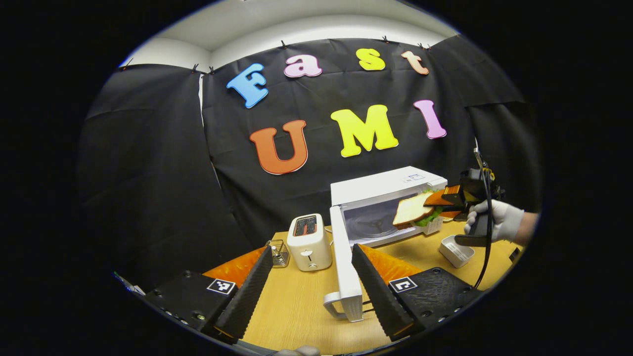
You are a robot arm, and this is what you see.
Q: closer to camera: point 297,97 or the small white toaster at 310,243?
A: The small white toaster at 310,243
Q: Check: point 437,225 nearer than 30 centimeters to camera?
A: No
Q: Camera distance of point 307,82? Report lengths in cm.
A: Roughly 72.7 centimeters
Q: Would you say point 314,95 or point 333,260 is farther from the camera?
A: Point 314,95
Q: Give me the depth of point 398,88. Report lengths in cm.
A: Roughly 72.3 centimeters
